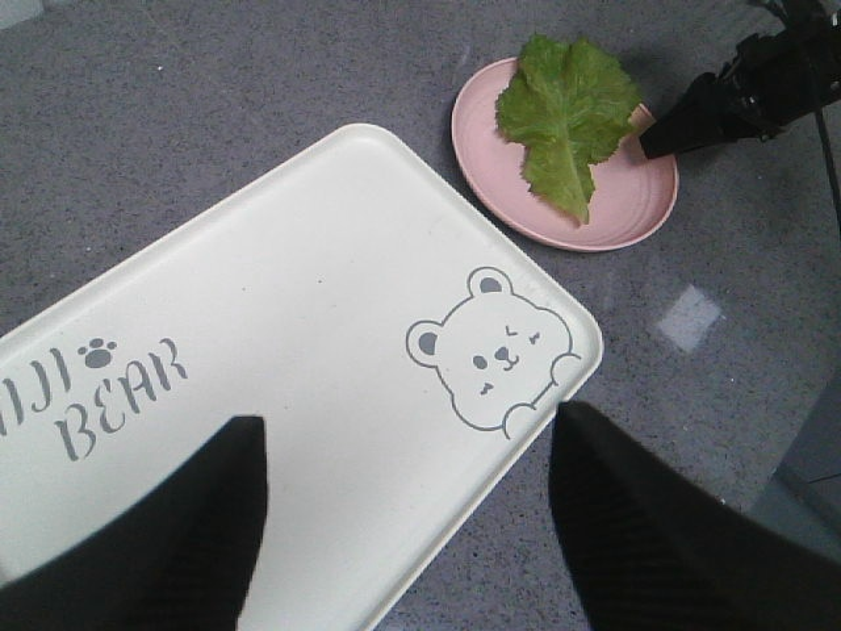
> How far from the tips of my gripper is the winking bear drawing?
34.9 cm
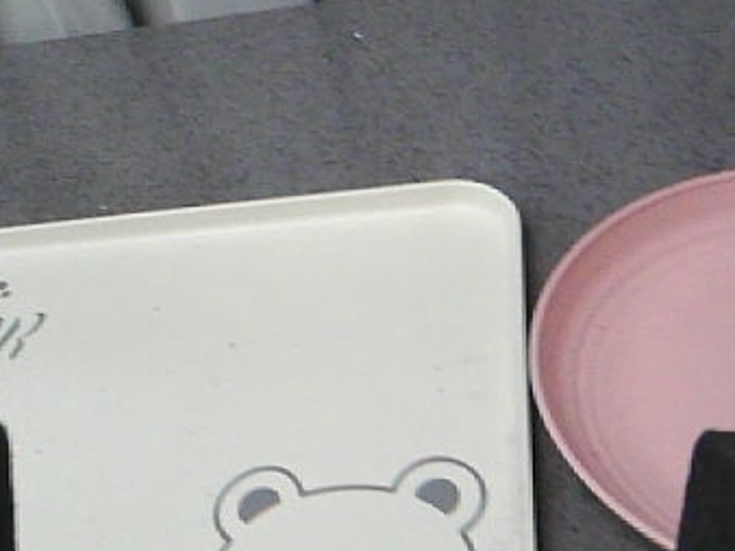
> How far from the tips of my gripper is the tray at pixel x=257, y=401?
34.3 cm
